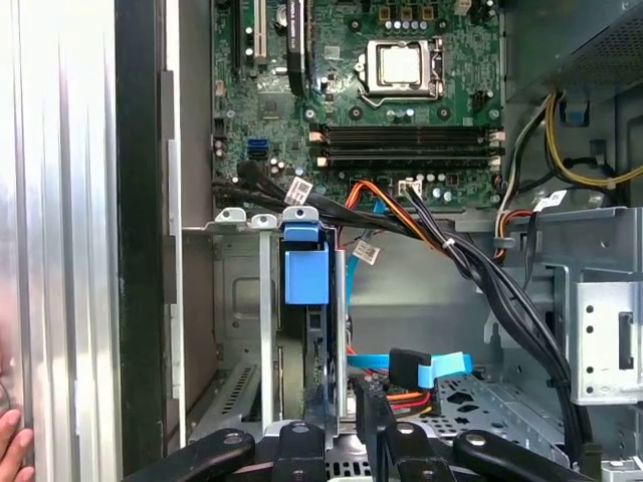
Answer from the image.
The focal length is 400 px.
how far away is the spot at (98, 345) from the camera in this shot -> approx. 35.0 centimeters
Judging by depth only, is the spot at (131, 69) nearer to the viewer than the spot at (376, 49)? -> yes
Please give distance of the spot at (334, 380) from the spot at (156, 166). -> approx. 13.6 centimeters
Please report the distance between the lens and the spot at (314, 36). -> approx. 33.6 centimeters
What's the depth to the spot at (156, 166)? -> approx. 17.5 centimeters
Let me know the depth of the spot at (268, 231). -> approx. 19.8 centimeters
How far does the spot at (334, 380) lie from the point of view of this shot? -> approx. 20.8 centimeters
